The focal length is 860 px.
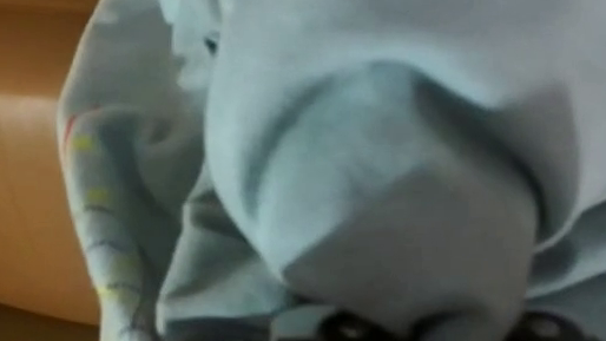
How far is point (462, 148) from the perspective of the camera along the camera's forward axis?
0.445ft

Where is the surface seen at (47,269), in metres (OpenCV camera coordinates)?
(-0.379, 0.147, 1.255)

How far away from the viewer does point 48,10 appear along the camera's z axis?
1.112m

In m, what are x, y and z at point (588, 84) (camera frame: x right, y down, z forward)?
(0.046, -0.014, 0.143)

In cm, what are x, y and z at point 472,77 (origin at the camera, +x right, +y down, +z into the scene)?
(2.6, -1.4, 13.6)

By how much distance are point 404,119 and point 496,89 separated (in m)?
0.015

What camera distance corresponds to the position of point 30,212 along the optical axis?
1172 millimetres

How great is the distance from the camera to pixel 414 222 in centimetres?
13.2

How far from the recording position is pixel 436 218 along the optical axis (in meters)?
0.132

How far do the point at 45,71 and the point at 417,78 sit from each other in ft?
3.144

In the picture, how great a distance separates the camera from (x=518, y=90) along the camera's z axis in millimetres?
137

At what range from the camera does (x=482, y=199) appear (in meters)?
0.134

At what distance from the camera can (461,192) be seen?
0.436 ft

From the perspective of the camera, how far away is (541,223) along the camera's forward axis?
0.144 m

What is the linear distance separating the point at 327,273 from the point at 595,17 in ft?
0.198
